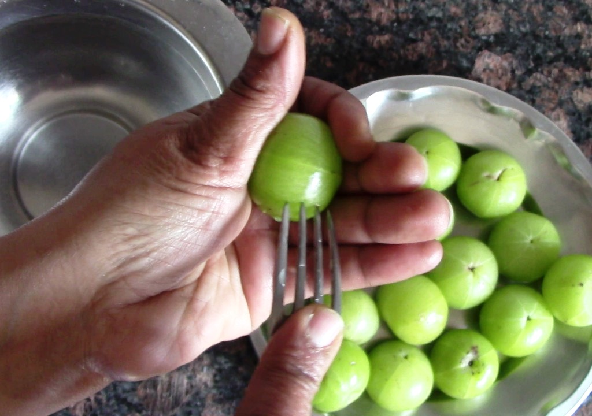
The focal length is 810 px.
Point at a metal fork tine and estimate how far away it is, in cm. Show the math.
Pixel: (280, 271)
Edge pixels: (274, 330), (287, 203)
Span in the image = √((287 - 274)² + (330 - 203)²) = 128 px
Physical span ≈ 4.7 cm
Distance = focal length × physical span / span in the image = 810 × 4.7 / 128 = 29.7 cm
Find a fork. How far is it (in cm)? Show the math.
Pixel: (302, 265)
Edge pixels: (272, 333), (317, 208)
Span in the image = √((317 - 272)² + (333 - 208)²) = 133 px
Physical span ≈ 5.0 cm
Distance = focal length × physical span / span in the image = 810 × 5.0 / 133 = 30.5 cm
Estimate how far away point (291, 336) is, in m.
0.274
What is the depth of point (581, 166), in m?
0.400
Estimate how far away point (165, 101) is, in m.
0.426
